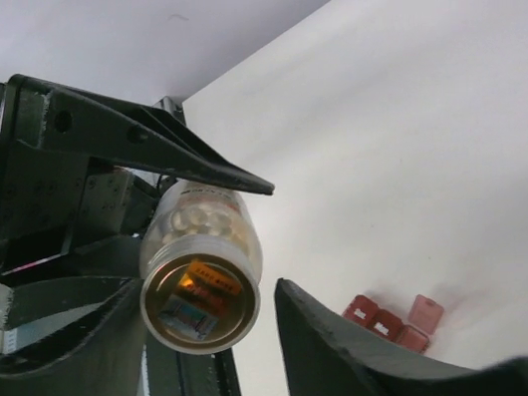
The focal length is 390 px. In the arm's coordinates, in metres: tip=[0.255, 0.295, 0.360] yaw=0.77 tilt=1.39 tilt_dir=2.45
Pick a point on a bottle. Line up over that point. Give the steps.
Bottle: at (201, 249)
Where the gripper would land: (212, 285)
Gap right in the image ≈ 0.012 m, after correcting for the viewing angle (in raw pixels, the point is left of the landing spot)
Gap up in the image ≈ 0.001 m
Image right, in the arm's axes = (cos(yaw), sin(yaw)) = (cos(0.77), sin(0.77)) = (0.718, 0.696)
Image up, in the arm's axes = (-sin(yaw), cos(yaw)) = (-0.696, 0.718)
Move = gap right · image right + gap up · image up = 0.012 · (0.718, 0.696) + 0.001 · (-0.696, 0.718) = (0.008, 0.009) m
Goal = tip + move = (0.255, 0.295) + (0.008, 0.009) = (0.263, 0.304) m
Distance to move = √(0.008² + 0.009²) = 0.012 m
Already lined up (within 0.02 m)? 0.012 < 0.02, so yes
